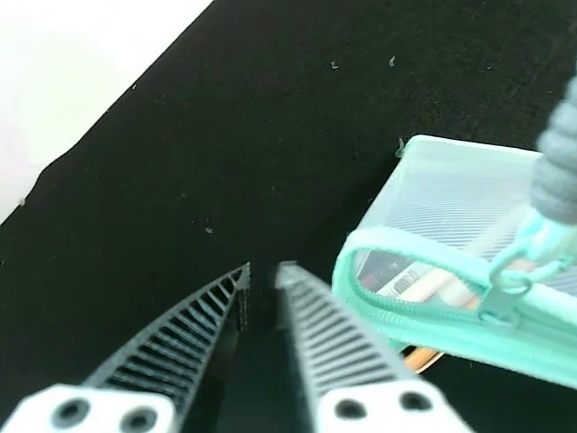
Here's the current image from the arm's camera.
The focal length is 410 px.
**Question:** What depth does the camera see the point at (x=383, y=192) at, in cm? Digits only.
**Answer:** 29.6

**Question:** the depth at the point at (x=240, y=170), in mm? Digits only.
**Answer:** 345

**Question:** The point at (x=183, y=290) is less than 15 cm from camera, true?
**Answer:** No

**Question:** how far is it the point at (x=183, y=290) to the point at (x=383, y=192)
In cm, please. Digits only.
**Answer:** 17.9

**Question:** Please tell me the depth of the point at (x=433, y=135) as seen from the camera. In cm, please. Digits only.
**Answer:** 29.3

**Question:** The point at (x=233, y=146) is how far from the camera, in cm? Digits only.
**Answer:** 35.2

